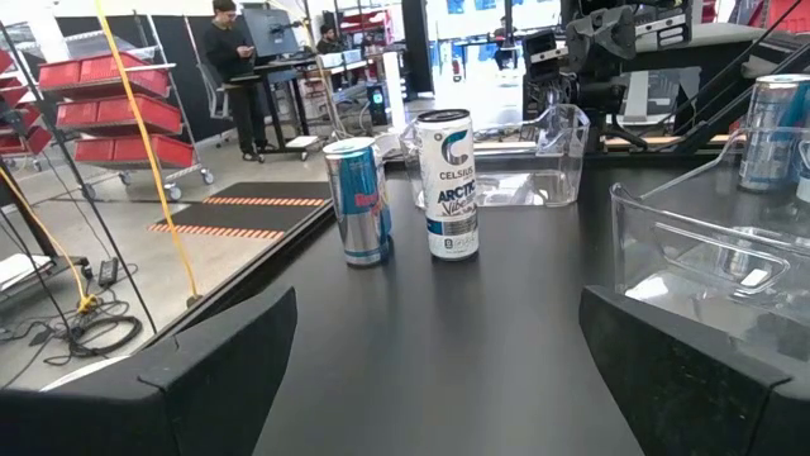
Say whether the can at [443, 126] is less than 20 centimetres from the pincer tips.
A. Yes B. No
B.

